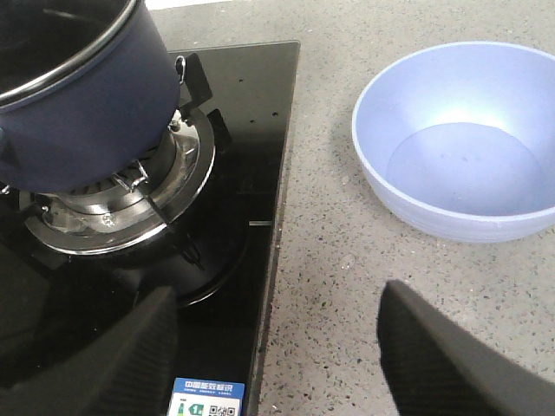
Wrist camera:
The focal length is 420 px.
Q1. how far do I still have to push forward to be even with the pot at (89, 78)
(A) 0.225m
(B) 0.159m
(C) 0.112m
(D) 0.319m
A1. (B)

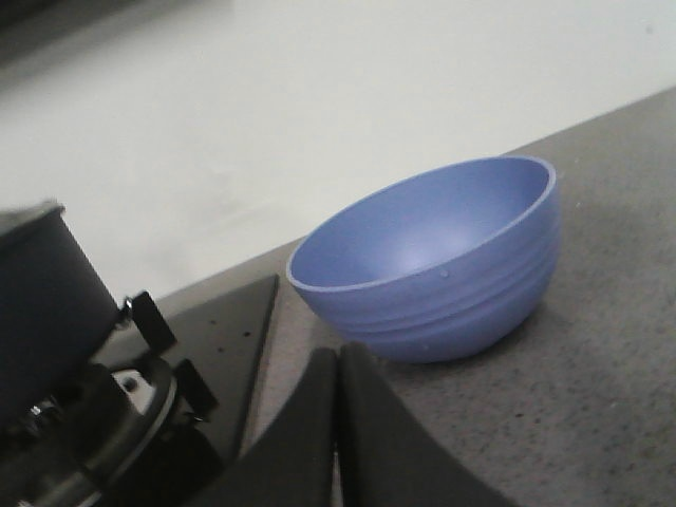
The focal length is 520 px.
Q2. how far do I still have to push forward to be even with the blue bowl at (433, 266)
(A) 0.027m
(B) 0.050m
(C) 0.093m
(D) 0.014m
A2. (C)

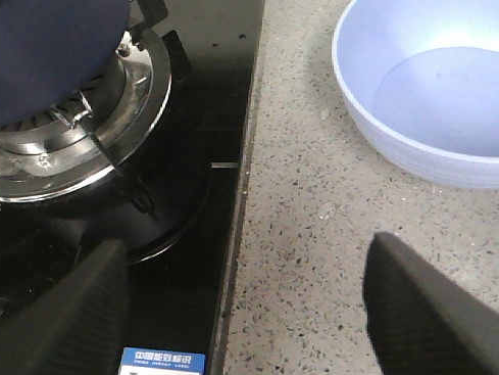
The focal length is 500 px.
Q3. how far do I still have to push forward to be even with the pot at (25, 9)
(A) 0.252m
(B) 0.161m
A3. (B)

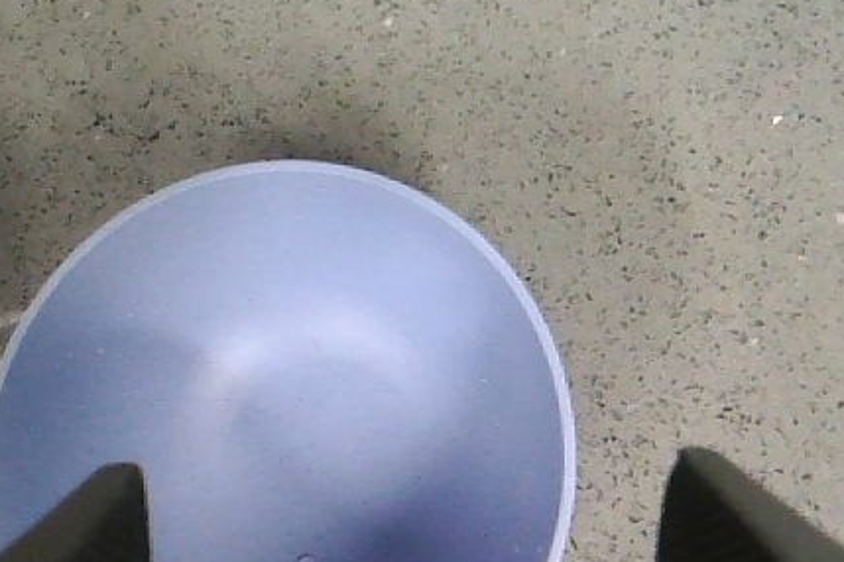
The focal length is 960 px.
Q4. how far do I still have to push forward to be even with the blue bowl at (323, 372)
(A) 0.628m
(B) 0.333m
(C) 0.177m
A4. (C)

